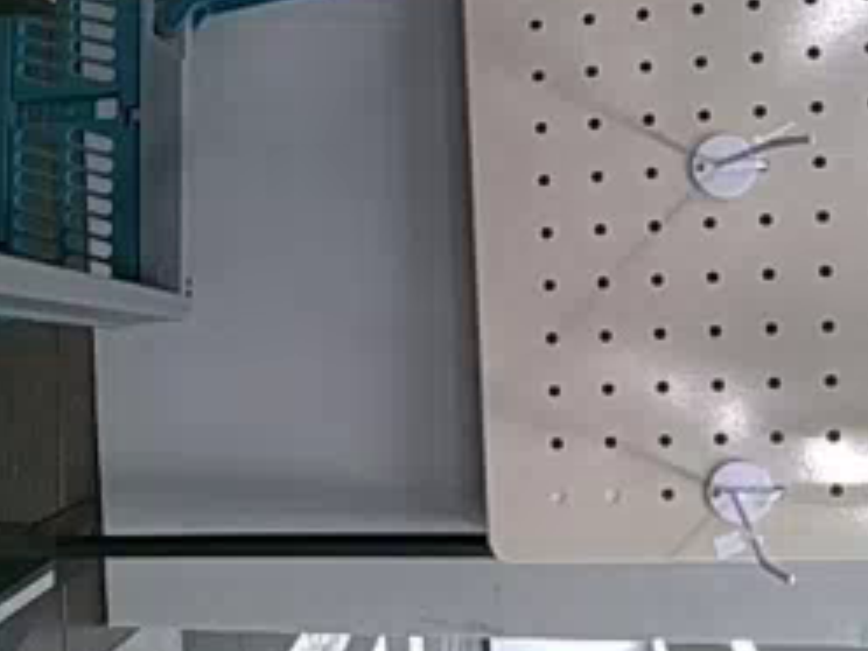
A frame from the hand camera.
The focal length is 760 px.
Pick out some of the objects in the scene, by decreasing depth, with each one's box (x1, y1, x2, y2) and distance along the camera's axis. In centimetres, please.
white round hook: [690, 133, 766, 200]; 40.2 cm
white round hook: [707, 458, 780, 528]; 40.1 cm

